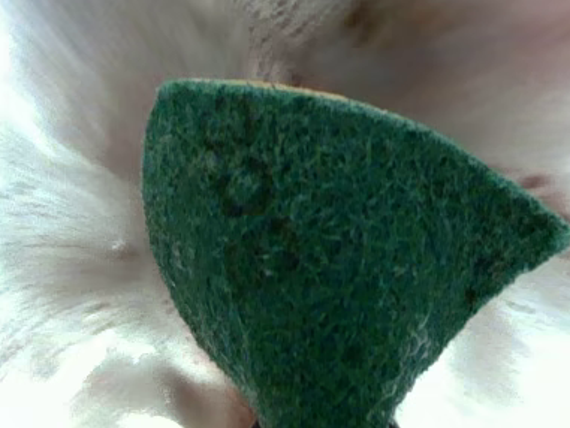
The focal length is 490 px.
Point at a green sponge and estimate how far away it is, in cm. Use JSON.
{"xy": [335, 261], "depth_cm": 6.7}
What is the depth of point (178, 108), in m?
0.074
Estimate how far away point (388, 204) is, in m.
0.068
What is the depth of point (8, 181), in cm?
11.2
